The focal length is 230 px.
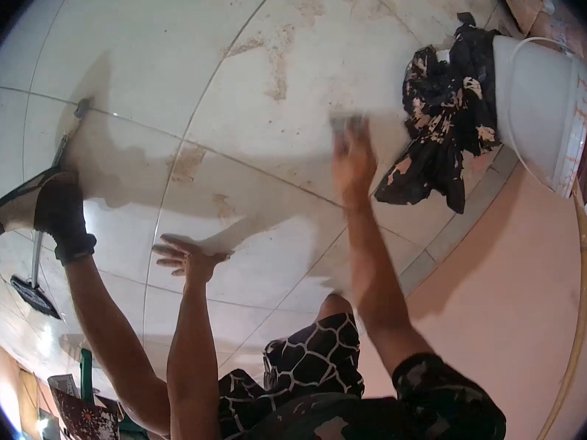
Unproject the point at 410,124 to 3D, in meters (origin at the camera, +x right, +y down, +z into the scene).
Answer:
(0.245, -0.202, 0.399)

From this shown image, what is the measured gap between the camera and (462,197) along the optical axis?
0.454m

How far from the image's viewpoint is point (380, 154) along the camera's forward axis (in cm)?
44.0

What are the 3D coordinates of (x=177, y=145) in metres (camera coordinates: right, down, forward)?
(-0.192, -0.125, 0.326)

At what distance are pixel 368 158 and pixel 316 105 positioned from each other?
125 mm

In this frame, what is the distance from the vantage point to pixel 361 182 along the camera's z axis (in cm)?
32.8

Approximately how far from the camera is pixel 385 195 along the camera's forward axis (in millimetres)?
501

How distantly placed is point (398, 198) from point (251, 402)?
1.927ft

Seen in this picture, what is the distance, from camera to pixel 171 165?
34.3 cm

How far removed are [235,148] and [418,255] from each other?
696 millimetres

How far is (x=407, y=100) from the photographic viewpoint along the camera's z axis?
35.8 cm

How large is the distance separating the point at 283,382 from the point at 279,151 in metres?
0.491

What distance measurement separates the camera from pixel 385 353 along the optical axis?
25.8cm

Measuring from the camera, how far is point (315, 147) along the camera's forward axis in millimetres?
395

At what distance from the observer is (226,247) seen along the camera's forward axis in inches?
18.89

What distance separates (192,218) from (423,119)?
1.744ft

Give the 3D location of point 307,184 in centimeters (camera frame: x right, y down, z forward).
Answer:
(2.8, -7.0, 43.7)
